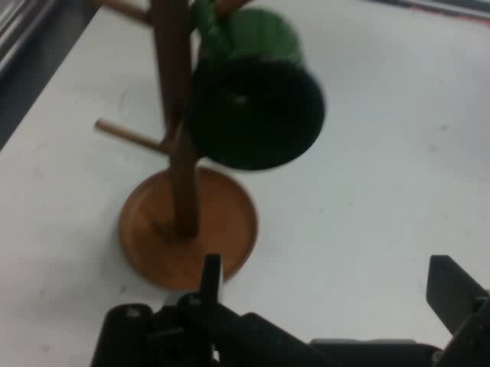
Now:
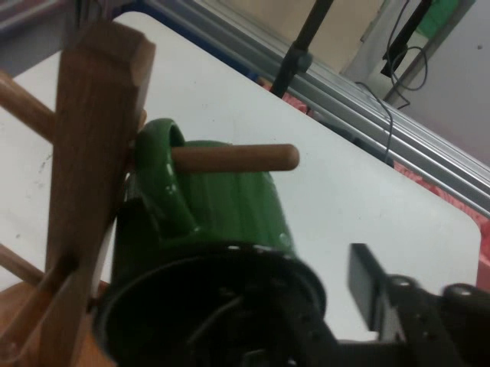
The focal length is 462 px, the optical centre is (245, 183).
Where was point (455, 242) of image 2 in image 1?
[469, 58]
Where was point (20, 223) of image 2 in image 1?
[120, 155]
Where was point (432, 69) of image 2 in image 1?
out of view
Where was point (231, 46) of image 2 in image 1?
out of view
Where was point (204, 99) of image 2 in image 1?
hidden
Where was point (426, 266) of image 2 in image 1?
[447, 85]
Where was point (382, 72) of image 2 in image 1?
out of view
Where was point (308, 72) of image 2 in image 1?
out of view
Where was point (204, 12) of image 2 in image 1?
out of view
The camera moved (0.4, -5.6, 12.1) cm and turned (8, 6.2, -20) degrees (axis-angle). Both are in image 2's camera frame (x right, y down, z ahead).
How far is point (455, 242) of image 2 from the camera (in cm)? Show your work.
Match in image 1: (469, 58)
Lens distortion: small
With the camera's turn undone = (469, 58) rotated by (-8, -6.2, 20) degrees = (424, 198)
Parallax in y = 198 − 242 = -44 px
Pixels from centre = 198 − 183 = 15 px
Depth = (focal length × move down − pixels from centre × move ahead) ÷ parallax = (462 × (-5.6) − 15 × 12.1) ÷ (-44) = (-2587.2 − 181.5) ÷ (-44) = -2768.7 ÷ (-44) = 62.9 cm
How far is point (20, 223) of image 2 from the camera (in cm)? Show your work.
Match in image 1: (120, 155)
Lens distortion: small
With the camera's turn undone = (120, 155) rotated by (-8, -6.2, 20) degrees = (73, 167)
Parallax in y = 167 − 223 = -56 px
Pixels from centre = 167 − 183 = -16 px
Depth = (focal length × move down − pixels from centre × move ahead) ÷ parallax = (462 × (-5.6) − (-16) × 12.1) ÷ (-56) = (-2587.2 − (-193.6)) ÷ (-56) = -2393.6 ÷ (-56) = 42.7 cm
